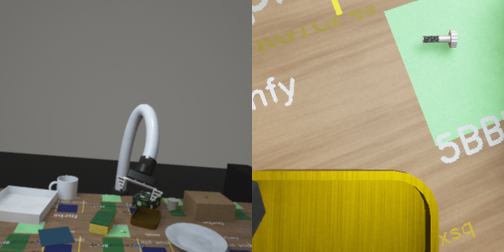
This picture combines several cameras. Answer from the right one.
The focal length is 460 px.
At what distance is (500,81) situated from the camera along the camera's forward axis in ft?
0.81

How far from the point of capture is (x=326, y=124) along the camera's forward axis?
0.791 feet

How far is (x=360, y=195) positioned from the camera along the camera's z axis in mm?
237

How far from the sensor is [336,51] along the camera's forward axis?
0.798 ft

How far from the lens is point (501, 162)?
0.24 metres

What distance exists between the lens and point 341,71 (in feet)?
0.80

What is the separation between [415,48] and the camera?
0.803 ft
